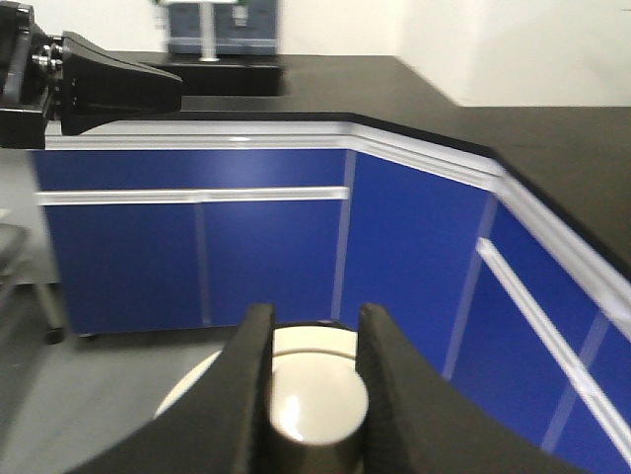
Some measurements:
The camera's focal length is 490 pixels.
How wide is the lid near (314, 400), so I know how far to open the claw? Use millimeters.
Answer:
Around 18 mm.
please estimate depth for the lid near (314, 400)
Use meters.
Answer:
Around 0.091 m.
